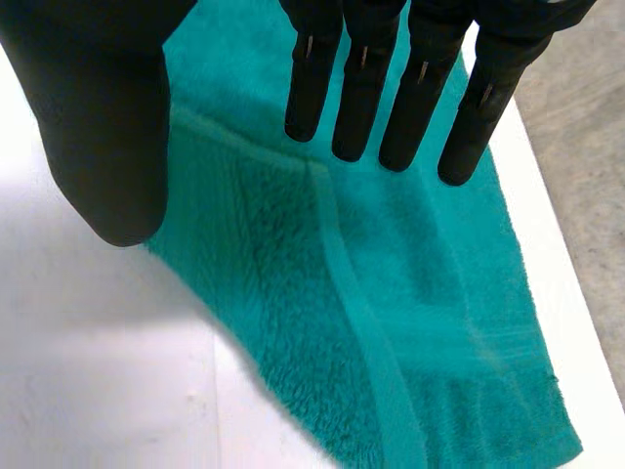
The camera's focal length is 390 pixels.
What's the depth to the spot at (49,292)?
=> About 4.4 in from the camera.
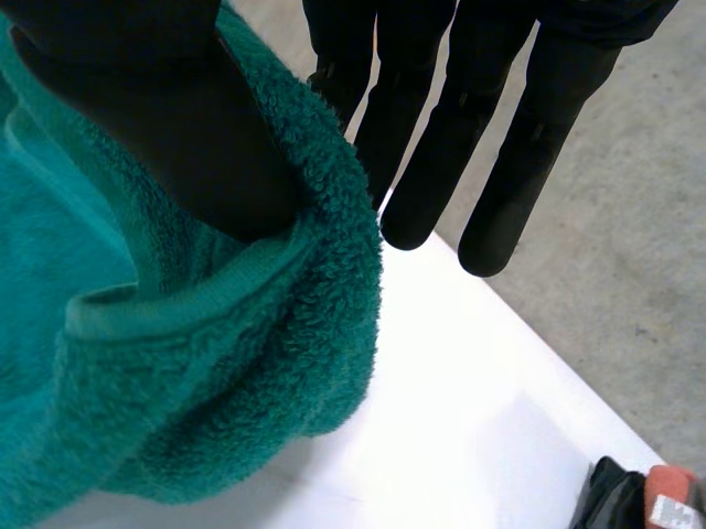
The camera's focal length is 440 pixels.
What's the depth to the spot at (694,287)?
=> About 21.4 in from the camera.
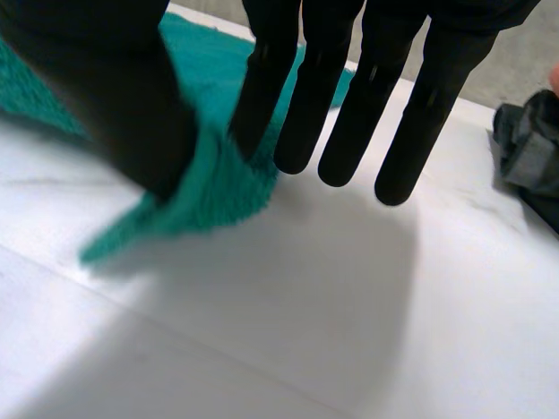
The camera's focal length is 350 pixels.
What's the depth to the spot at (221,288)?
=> About 4.3 in from the camera.
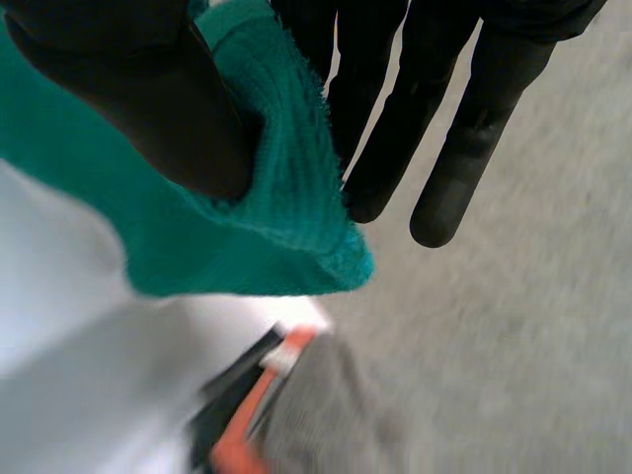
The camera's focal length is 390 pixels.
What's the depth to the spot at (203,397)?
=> About 15.7 in from the camera.
